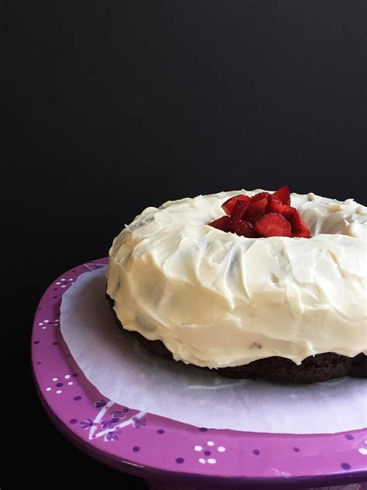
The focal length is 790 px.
viewer distance to the sliced strawberry seen at (272, 226) = 0.561 m.
real-world larger the sliced strawberry seen at (272, 226)/the strawberry slice pile seen at (262, 215) = The strawberry slice pile.
the strawberry slice pile seen at (262, 215) depth (from camera) = 0.565 m.
